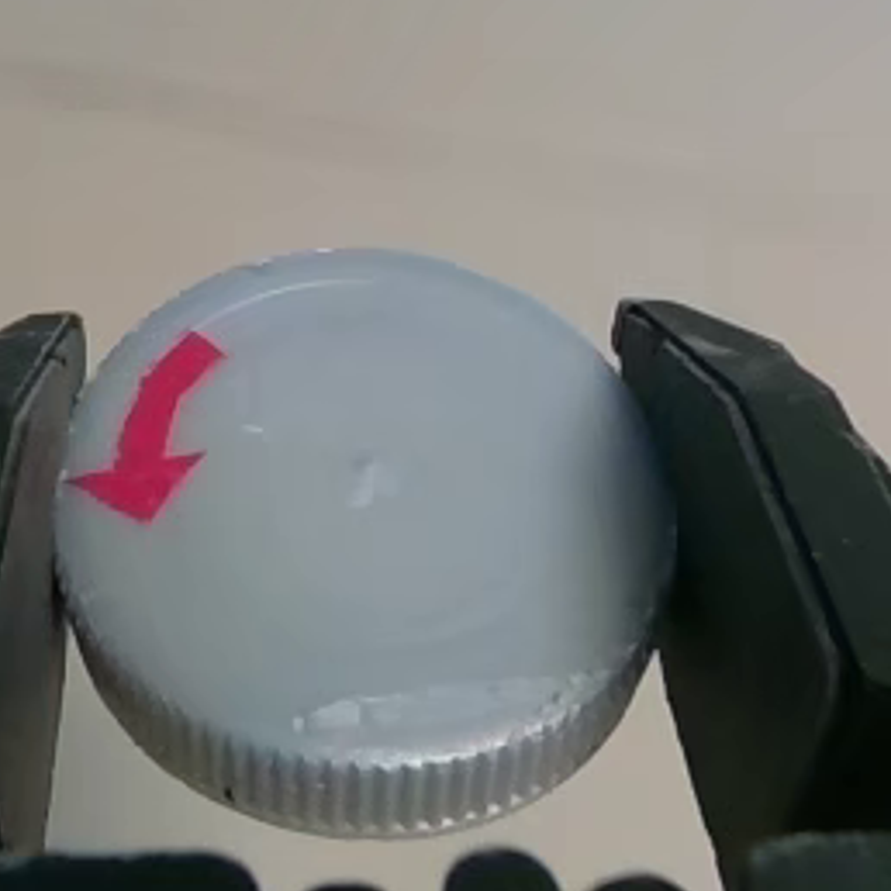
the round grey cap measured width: 4.6 centimeters
